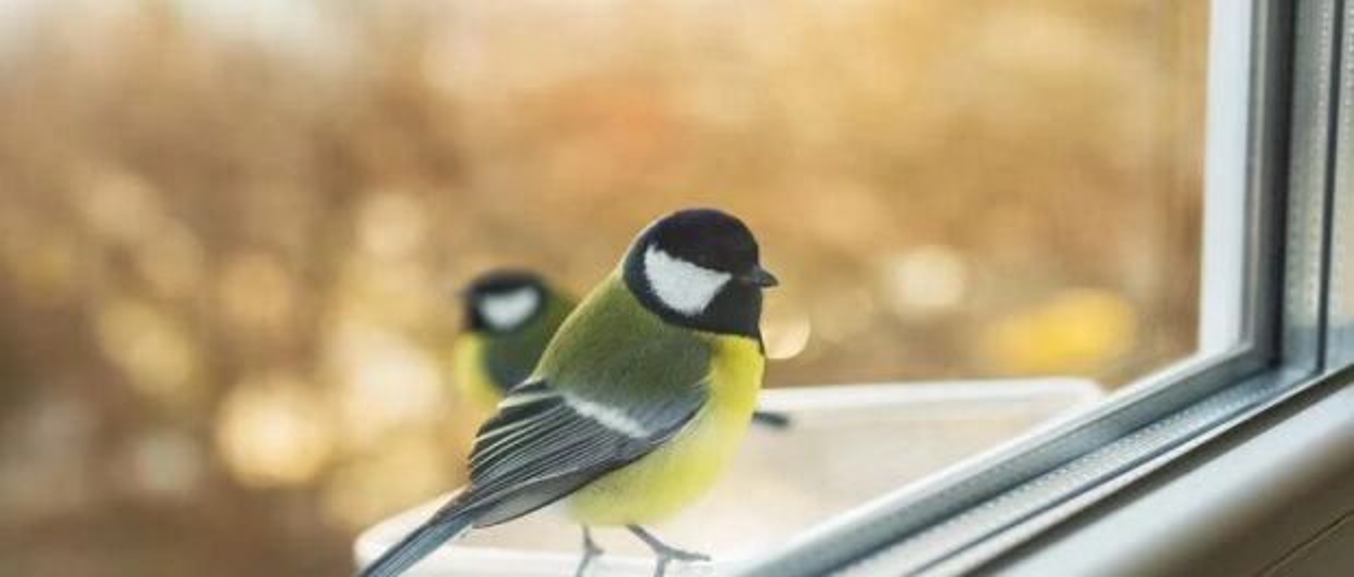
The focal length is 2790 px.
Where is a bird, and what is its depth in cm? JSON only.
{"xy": [514, 335], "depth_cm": 98.2}
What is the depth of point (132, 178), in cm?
105.2
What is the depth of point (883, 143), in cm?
122.2
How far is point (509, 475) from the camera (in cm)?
90.8
